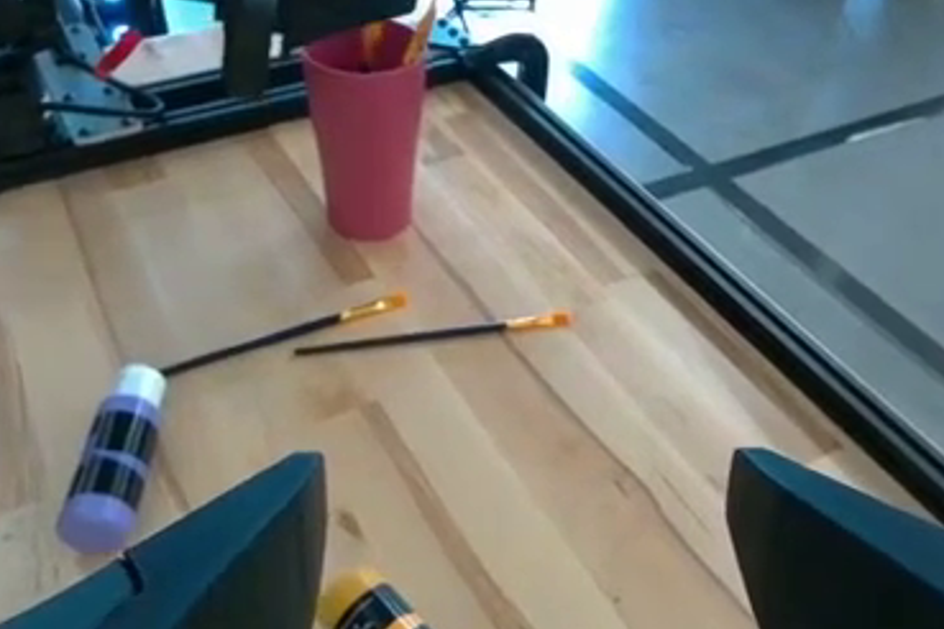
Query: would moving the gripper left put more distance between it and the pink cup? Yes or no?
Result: no
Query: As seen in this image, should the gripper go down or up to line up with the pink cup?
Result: up
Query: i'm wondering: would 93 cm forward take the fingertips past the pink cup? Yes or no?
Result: yes
